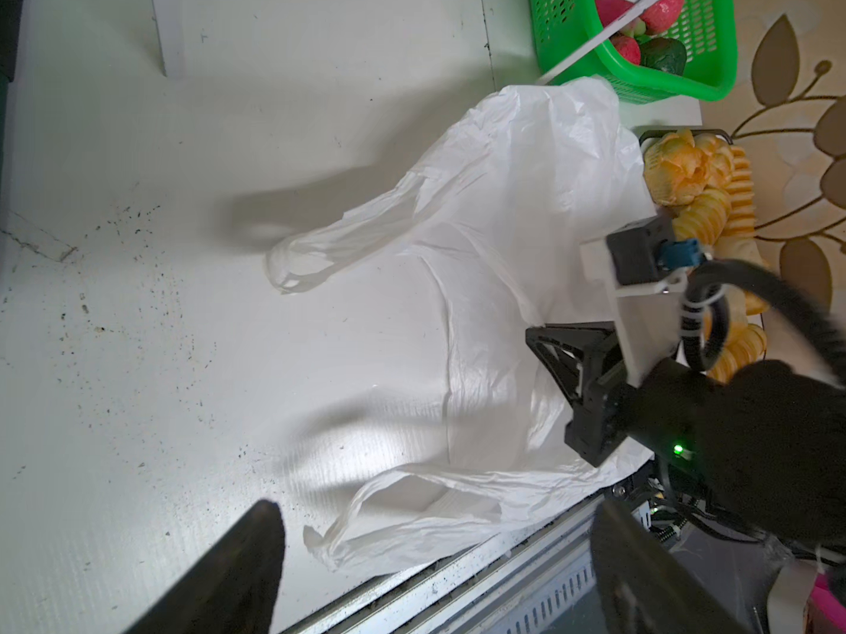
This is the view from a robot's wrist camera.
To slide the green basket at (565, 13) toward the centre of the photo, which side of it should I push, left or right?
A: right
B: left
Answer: A
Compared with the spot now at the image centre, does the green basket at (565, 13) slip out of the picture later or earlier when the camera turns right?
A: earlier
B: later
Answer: B
